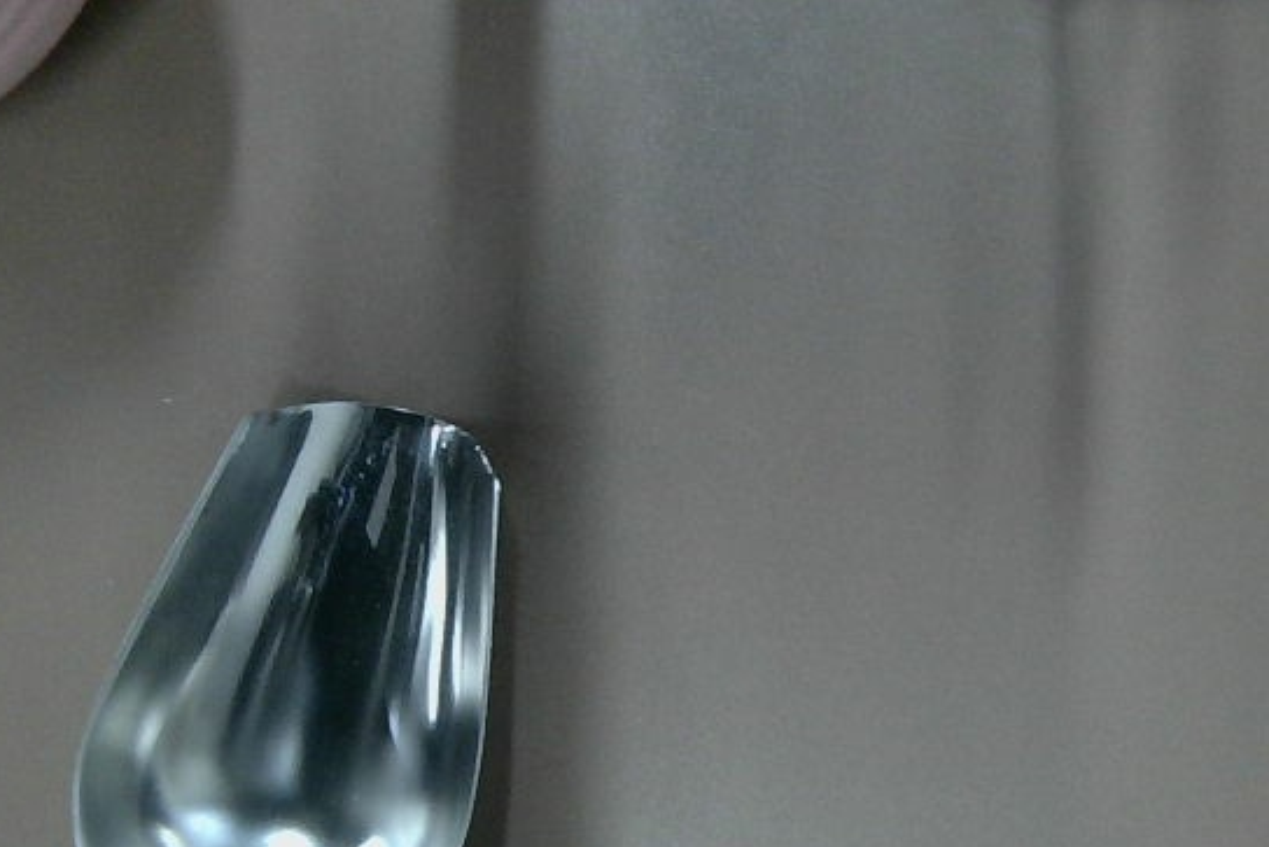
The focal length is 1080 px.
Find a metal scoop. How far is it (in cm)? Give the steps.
Position in the image: (276, 789)
Opposite edges: (89, 728), (473, 796)
Span in the image = √((473 − 89)² + (796 − 728)²) = 390 px
Actual span ≈ 9.4 cm
Distance from the camera = focal length × actual span / span in the image = 1080 × 9.4 / 390 = 26.0 cm
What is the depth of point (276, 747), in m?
0.26
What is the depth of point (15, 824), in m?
0.31
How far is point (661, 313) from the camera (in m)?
0.29
